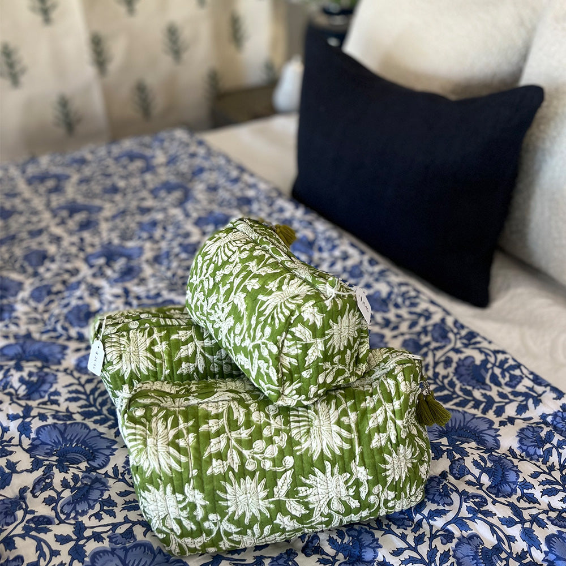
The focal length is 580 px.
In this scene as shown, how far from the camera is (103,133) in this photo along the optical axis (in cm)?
212

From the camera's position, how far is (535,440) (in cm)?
74

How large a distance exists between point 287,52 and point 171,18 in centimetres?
58

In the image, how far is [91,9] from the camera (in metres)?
1.91

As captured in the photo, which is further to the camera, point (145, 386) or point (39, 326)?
point (39, 326)

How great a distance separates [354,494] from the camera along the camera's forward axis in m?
0.61

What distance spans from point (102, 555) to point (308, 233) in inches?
27.4

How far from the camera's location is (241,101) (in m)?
2.15

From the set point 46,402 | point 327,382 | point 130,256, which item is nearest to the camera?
point 327,382

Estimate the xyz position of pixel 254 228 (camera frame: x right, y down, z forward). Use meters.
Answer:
(-0.04, -0.07, 0.74)

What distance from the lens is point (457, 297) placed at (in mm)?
1036

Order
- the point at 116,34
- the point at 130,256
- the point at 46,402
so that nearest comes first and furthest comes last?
the point at 46,402 → the point at 130,256 → the point at 116,34

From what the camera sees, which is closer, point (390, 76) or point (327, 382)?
point (327, 382)

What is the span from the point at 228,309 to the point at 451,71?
2.56ft

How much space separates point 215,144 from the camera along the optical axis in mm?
1663

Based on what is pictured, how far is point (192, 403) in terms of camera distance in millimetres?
631

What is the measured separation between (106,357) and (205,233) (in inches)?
21.6

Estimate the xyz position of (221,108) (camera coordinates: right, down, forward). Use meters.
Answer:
(-0.22, -0.63, 2.08)

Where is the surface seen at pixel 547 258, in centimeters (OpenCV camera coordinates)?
(46, -4, 102)

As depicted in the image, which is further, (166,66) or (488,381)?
(166,66)

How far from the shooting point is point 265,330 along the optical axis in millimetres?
600

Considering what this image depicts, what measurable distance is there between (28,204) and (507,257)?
1.06 meters

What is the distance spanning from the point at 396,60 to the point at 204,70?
46.0 inches
